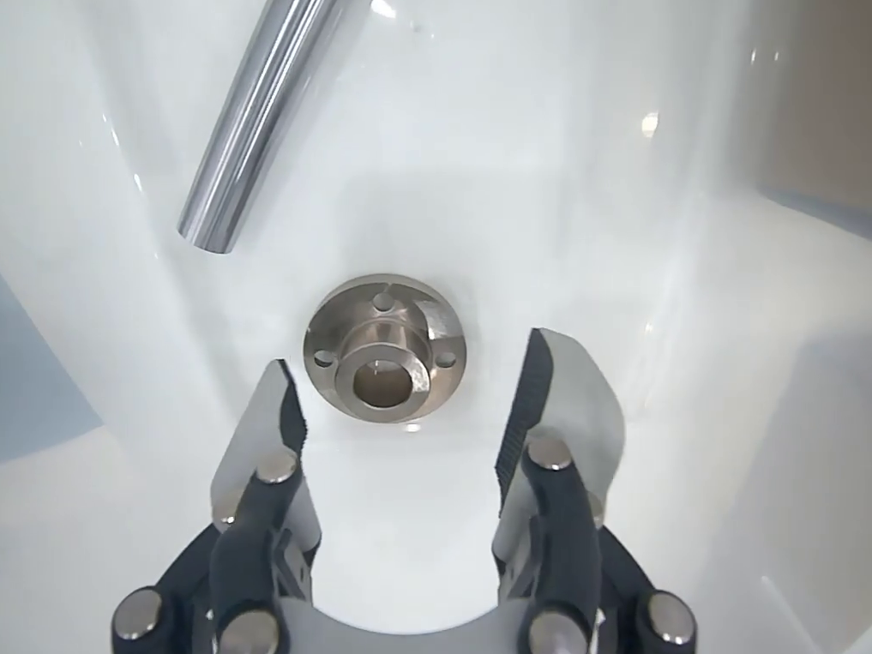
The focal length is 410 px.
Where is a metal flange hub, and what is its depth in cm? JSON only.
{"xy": [384, 358], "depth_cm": 14.1}
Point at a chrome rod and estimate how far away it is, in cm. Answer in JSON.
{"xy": [273, 70], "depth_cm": 11.3}
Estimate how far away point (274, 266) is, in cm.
14.8
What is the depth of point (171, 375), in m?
0.169
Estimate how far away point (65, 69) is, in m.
0.113
